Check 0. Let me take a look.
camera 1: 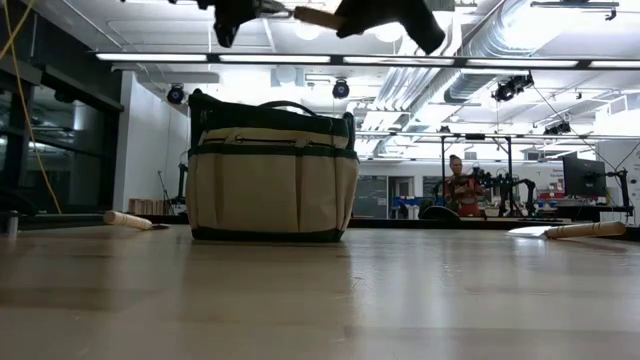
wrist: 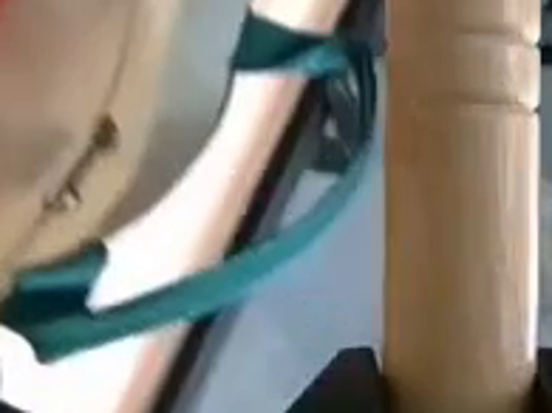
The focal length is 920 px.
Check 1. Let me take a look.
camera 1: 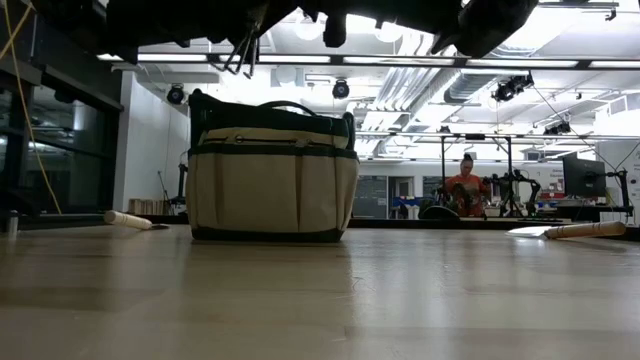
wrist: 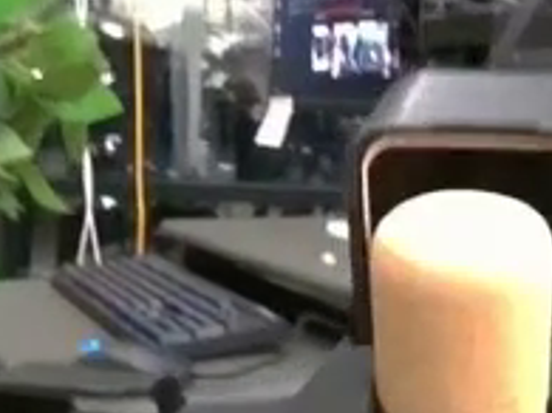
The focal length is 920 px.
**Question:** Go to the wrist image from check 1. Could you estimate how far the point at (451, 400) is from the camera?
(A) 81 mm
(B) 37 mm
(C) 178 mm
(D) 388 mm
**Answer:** A

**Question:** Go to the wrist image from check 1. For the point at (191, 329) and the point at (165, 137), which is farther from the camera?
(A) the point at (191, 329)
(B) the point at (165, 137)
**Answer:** B

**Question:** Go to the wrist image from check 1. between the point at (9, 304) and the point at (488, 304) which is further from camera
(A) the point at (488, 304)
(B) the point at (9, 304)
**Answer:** B

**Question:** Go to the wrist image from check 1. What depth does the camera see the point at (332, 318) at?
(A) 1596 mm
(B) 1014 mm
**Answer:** B

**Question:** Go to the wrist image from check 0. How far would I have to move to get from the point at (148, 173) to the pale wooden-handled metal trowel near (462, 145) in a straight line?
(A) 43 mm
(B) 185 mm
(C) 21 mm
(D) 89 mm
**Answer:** B

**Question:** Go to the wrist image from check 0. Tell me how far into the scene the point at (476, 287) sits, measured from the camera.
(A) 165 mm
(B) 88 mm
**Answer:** B

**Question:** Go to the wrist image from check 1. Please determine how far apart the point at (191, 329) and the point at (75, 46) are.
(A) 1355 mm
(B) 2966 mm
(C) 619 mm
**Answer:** C

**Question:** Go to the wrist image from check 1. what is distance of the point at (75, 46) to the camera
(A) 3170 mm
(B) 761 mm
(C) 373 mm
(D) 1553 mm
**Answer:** C

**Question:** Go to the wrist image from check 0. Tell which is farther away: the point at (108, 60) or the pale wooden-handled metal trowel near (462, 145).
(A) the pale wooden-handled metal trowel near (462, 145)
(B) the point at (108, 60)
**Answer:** B

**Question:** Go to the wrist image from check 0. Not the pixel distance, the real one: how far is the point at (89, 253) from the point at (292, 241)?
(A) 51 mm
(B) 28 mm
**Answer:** A

